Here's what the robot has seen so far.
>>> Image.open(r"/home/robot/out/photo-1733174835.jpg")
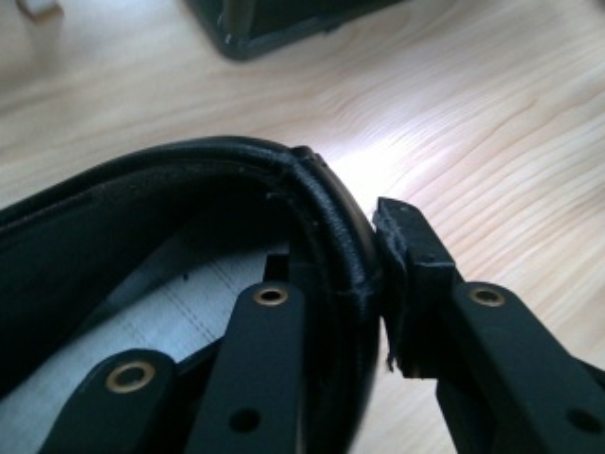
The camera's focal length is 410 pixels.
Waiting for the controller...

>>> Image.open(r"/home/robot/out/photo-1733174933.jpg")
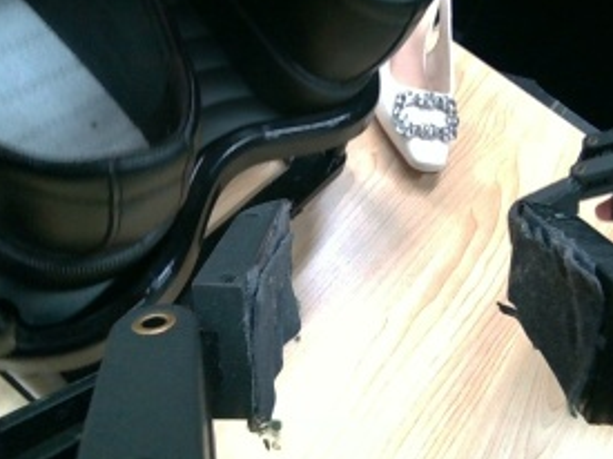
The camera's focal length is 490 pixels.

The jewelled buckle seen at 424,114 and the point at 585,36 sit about 986 millimetres from each other.
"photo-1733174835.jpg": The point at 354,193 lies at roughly 219 millimetres from the camera.
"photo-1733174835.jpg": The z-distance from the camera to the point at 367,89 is 240 millimetres.
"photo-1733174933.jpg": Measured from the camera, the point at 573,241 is 82 millimetres away.
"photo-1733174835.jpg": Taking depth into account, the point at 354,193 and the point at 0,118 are 170 millimetres apart.
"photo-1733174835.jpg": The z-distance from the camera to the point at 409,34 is 261 millimetres.
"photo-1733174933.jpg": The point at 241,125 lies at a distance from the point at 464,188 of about 238 millimetres.
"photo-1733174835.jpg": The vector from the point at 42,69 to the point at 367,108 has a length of 167 millimetres.
